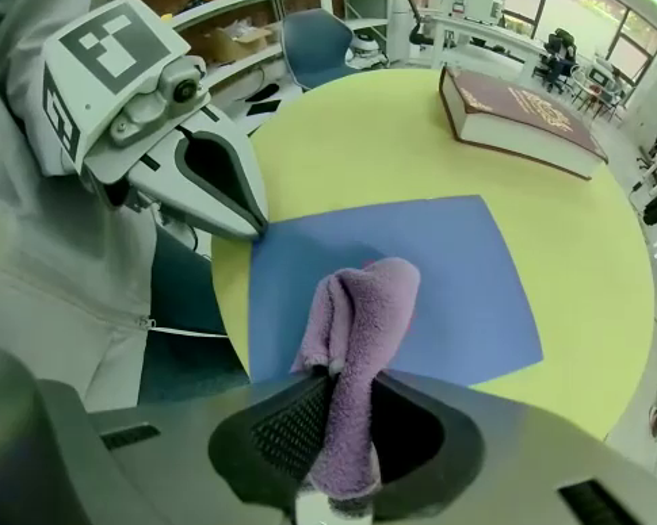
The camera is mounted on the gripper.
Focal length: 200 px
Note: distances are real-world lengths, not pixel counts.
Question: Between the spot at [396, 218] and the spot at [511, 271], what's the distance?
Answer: 0.107 metres

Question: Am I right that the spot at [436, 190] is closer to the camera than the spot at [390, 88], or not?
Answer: Yes

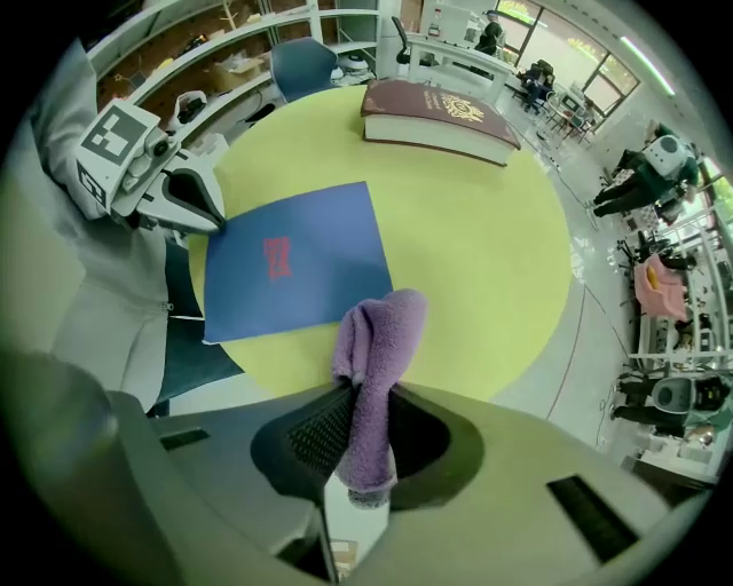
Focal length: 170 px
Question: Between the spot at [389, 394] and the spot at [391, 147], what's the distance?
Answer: 0.289 metres

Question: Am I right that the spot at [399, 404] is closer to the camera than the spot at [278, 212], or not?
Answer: Yes

